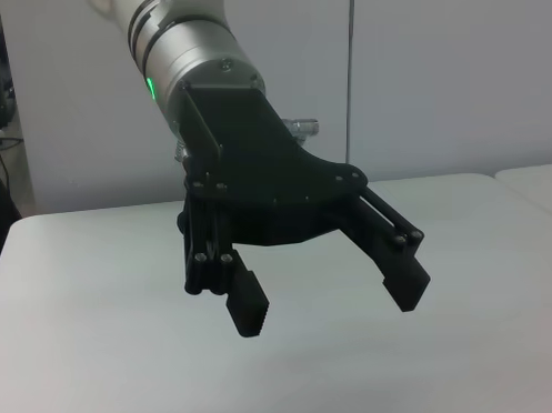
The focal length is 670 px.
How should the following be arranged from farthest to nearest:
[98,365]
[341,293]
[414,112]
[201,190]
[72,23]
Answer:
[414,112] > [72,23] > [341,293] > [98,365] > [201,190]

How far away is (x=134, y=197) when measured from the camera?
0.845 m

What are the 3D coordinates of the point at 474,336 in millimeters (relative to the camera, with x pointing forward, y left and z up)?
(533, -156, -103)

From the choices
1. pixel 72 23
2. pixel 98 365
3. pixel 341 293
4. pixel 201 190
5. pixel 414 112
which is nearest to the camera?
pixel 201 190

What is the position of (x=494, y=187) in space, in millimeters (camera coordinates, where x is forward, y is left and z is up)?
(833, -267, 24)

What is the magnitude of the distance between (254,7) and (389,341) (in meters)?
0.437

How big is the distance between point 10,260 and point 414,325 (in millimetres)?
414

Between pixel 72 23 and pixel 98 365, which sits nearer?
pixel 98 365

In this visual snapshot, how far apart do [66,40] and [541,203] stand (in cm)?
56.7

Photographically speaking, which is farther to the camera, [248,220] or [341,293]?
[341,293]

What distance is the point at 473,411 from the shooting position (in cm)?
45.1

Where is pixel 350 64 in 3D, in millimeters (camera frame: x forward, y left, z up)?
(832, -91, 173)

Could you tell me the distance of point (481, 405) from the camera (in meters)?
0.457

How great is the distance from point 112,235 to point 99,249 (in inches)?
1.31

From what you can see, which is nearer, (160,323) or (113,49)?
(160,323)

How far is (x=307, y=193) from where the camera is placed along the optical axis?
0.319 metres

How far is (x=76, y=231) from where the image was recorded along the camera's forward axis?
759mm

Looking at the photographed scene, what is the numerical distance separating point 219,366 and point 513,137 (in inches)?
22.71

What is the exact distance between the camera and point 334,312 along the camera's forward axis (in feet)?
1.884

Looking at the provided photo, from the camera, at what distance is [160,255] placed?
693 millimetres

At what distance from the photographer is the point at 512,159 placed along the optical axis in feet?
3.011

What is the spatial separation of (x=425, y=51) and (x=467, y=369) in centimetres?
46.9

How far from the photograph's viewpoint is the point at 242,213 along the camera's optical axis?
0.309 metres
